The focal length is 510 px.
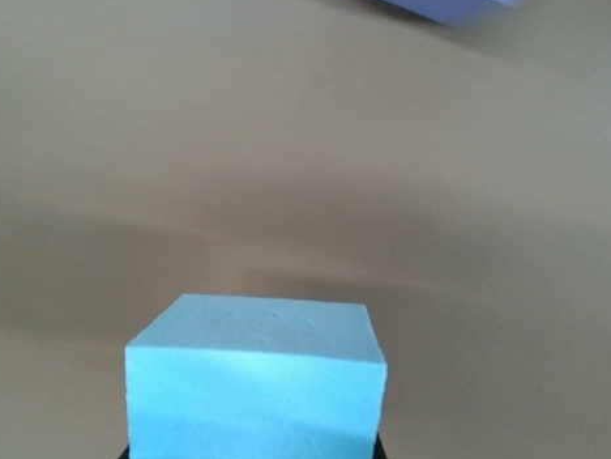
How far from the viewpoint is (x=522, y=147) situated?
0.861ft

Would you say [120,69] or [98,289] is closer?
[120,69]

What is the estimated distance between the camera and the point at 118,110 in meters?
0.243

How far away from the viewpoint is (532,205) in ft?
0.888

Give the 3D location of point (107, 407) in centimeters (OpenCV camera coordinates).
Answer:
(-11.4, 10.2, 28.1)

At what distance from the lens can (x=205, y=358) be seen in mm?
119

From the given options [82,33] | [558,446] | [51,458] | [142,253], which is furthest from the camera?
[558,446]

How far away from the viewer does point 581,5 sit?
0.812ft

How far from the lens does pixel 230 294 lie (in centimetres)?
27.0

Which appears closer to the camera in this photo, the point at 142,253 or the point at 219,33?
the point at 219,33

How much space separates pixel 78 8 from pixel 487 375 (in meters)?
0.288

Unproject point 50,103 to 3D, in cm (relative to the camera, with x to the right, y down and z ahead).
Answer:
(-12.1, -5.9, 23.9)

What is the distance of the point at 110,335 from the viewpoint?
0.270m

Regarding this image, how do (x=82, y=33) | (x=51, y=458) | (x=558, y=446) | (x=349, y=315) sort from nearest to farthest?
1. (x=349, y=315)
2. (x=82, y=33)
3. (x=51, y=458)
4. (x=558, y=446)

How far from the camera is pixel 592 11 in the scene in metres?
0.249

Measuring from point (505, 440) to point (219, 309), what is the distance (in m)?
0.237

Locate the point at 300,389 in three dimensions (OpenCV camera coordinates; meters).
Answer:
(-0.001, 0.039, 0.120)

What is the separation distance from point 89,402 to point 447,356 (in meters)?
0.207

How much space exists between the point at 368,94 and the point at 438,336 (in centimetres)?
13.9

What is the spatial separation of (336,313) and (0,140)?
18.9 centimetres

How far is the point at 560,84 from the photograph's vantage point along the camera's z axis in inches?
10.08

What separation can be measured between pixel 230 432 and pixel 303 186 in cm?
15.6
